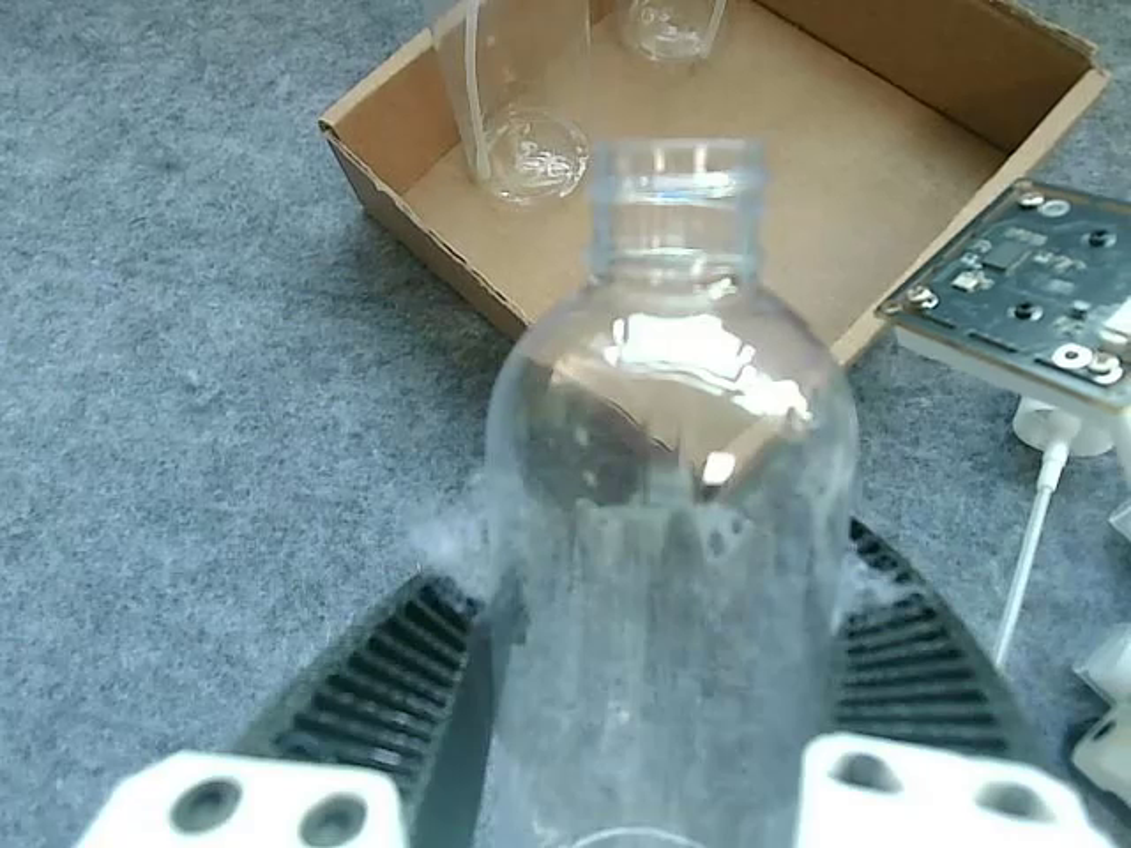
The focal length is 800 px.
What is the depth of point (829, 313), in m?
0.23
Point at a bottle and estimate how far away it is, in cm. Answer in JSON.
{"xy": [665, 30], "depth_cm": 27.2}
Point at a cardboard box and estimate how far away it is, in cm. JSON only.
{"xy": [896, 113], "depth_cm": 25.3}
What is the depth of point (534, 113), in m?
0.27
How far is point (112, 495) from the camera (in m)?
0.23
